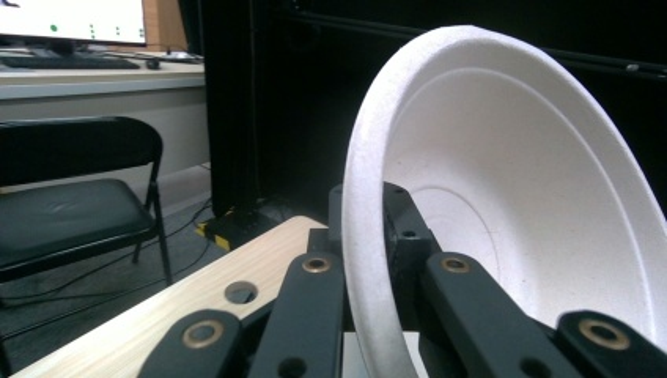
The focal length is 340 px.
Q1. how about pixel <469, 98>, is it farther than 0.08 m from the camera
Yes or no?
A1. Yes

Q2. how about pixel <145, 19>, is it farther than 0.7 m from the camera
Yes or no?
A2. Yes

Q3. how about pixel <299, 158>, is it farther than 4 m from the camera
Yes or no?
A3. No

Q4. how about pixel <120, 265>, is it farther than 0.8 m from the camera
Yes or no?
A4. Yes

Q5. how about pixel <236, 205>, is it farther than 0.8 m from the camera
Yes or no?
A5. Yes

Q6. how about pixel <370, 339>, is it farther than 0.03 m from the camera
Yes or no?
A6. Yes

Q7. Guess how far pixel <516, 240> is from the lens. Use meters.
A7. 0.18 m or so.

